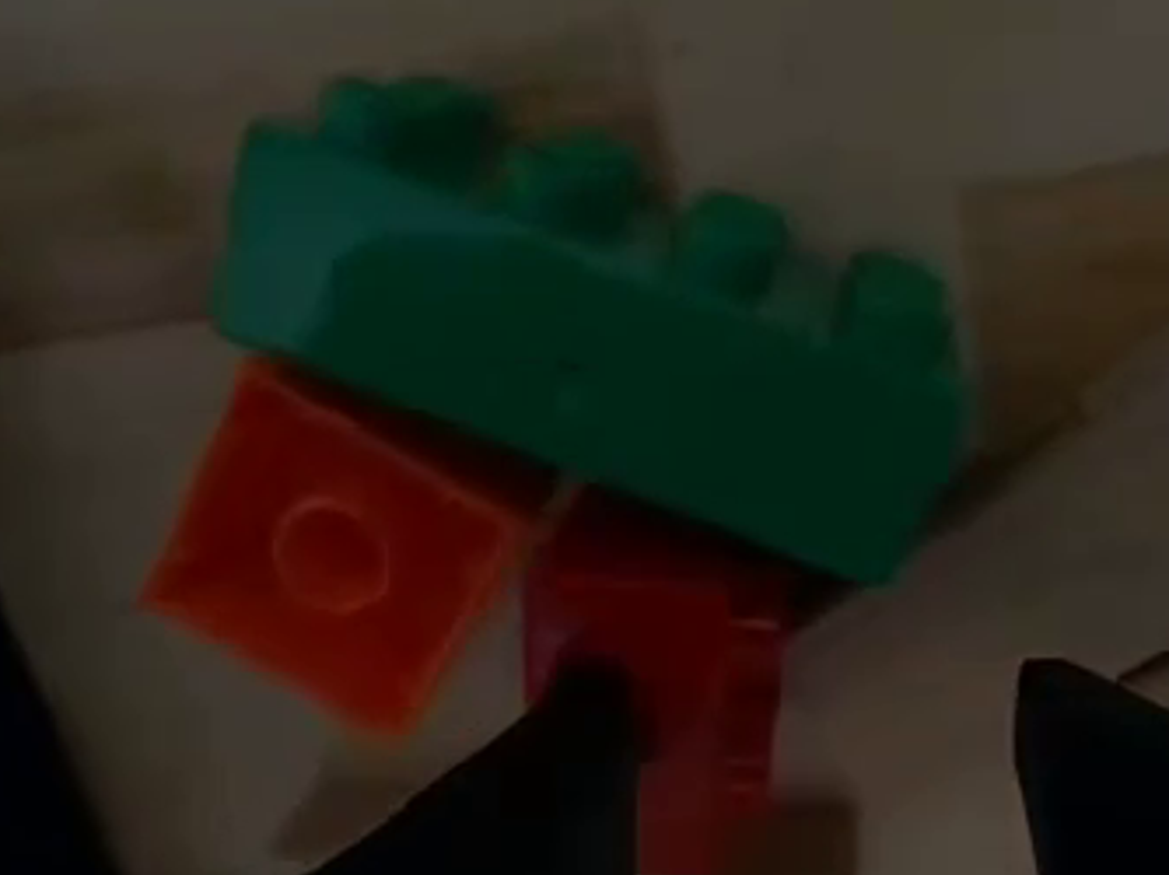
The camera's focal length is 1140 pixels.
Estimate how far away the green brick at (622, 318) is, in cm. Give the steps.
Actual size ≈ 6.5 cm
Edges: (239, 167), (962, 453)
Apparent size = √((962 - 239)² + (453 - 167)²) = 778 px
Distance from the camera = focal length × actual size / apparent size = 1140 × 6.5 / 778 = 9.5 cm
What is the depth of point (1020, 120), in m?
0.115
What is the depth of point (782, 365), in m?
0.093
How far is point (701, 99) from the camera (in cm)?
11.9
